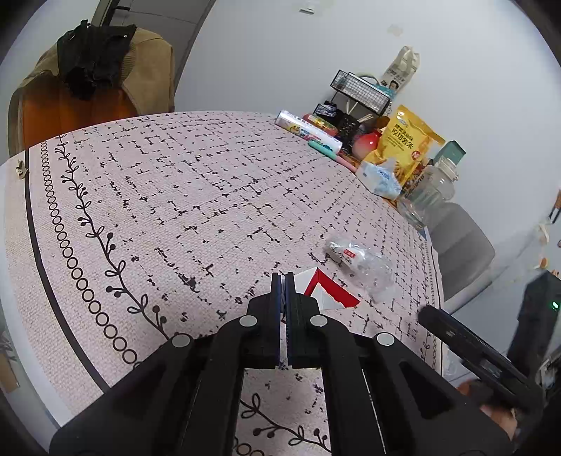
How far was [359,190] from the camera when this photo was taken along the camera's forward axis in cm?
50.4

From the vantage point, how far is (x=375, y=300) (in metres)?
0.25

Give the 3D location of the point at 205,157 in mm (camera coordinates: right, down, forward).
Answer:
(-110, -99, 294)

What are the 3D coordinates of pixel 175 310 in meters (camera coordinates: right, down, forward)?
(-0.078, 0.063, 0.137)

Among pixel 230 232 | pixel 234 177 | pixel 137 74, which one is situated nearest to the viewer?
pixel 230 232

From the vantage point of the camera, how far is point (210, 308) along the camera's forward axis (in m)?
0.15

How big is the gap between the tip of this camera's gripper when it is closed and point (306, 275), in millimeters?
22

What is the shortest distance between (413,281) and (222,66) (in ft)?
5.12

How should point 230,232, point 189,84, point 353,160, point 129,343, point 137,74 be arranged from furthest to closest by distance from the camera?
point 189,84, point 353,160, point 137,74, point 230,232, point 129,343

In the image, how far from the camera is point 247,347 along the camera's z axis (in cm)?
6.8

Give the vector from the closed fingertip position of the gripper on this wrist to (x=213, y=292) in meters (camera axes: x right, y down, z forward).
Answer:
(-0.054, 0.020, 0.033)

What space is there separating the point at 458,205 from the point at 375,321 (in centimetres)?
97.6

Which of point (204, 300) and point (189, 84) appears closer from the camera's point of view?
point (204, 300)

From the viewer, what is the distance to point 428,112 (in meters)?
0.73

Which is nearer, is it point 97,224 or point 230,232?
point 97,224

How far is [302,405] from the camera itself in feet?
0.40

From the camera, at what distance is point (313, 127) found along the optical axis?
0.56 metres

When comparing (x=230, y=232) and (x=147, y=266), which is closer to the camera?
(x=147, y=266)

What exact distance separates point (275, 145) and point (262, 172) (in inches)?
5.78

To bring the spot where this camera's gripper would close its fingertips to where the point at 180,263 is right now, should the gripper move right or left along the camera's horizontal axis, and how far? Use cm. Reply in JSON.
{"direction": "left", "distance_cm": 8.4}

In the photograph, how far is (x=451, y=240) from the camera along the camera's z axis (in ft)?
2.46

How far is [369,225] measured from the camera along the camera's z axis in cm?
39.1

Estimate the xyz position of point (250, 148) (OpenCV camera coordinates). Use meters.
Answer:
(-0.055, -0.143, 0.383)

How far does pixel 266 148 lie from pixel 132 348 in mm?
399

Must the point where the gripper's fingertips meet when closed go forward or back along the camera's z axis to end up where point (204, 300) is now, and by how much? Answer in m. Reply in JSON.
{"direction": "forward", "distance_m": 0.024}

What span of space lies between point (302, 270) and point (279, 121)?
47.0 centimetres

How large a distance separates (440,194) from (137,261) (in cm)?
67.6
